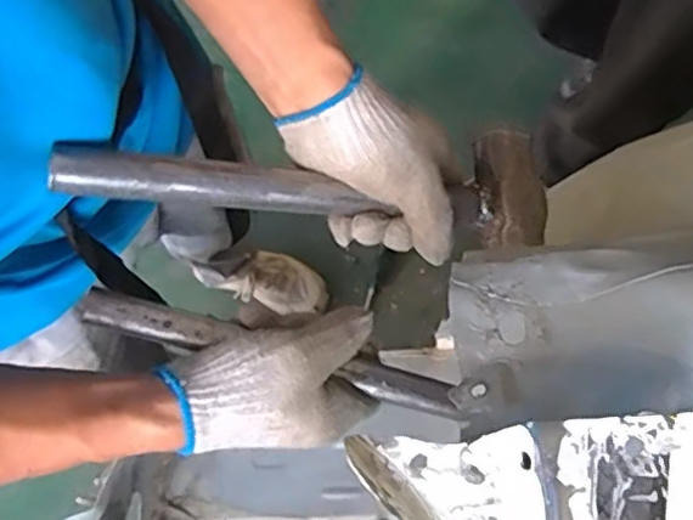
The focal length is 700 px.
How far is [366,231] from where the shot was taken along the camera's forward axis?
17.54 inches

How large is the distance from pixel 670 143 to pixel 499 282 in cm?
46.2

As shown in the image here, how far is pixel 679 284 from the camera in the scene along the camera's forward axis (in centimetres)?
24.0

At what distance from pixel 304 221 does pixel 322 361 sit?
3.243 feet

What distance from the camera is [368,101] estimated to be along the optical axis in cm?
40.9

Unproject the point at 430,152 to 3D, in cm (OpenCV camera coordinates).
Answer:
(5.1, -6.5, 42.7)

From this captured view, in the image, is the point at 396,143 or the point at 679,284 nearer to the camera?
the point at 679,284

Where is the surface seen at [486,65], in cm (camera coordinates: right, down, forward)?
(31.7, -44.1, 158.9)

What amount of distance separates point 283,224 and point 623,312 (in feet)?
3.809

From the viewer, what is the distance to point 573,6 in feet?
3.139

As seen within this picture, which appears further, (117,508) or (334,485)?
(334,485)

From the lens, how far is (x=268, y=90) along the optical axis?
430mm

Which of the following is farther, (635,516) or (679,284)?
(679,284)

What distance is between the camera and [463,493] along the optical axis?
23.8 centimetres

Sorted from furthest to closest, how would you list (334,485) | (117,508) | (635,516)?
1. (334,485)
2. (117,508)
3. (635,516)

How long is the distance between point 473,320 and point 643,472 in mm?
91

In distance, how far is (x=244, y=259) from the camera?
1.245 meters

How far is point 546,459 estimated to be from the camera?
0.213 meters

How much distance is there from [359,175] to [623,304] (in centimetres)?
20.2

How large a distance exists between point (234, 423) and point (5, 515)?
1.118 metres

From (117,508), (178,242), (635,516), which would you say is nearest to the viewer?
(635,516)

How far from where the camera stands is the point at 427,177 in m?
0.423

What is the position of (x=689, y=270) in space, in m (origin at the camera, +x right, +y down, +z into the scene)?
(0.117, 0.004, 0.240)
